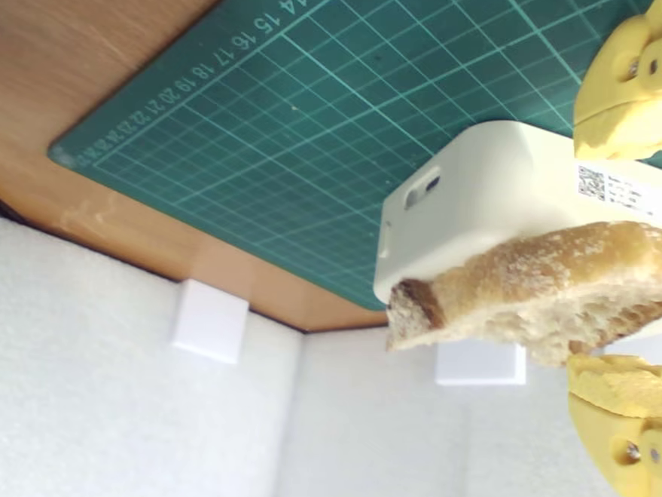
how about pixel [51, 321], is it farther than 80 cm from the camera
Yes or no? No
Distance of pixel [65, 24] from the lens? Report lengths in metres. 0.233 m
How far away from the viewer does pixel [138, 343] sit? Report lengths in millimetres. 481 mm
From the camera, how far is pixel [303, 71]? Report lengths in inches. 9.5 in
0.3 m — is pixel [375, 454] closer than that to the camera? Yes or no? No
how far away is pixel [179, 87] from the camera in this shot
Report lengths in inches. 10.1 in
